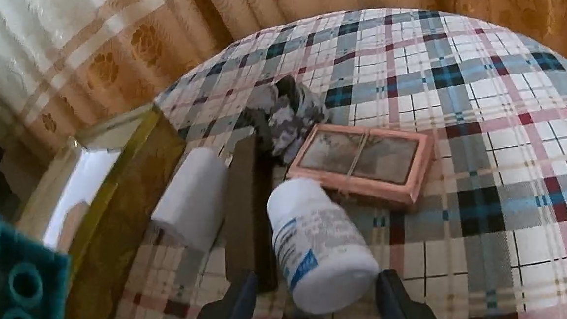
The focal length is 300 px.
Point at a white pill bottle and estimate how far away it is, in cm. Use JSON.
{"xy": [325, 260], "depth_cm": 10.2}
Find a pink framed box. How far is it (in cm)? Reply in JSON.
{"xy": [358, 160], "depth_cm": 15.0}
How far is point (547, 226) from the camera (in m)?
0.10
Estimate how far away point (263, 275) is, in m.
0.14
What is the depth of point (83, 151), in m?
0.31
